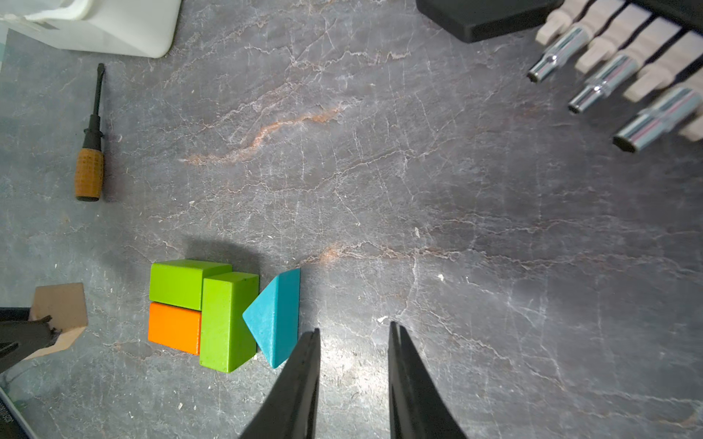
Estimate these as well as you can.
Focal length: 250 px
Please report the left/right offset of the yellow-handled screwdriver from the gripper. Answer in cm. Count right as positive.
-30.0
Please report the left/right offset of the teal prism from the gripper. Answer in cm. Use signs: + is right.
-5.4
